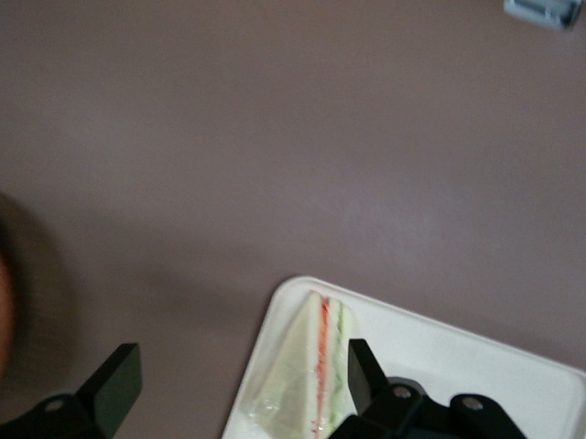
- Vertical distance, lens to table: 0.366 meters
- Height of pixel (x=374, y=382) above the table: 0.255 meters
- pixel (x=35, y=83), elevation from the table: 0.000 meters
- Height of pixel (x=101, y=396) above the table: 0.256 meters
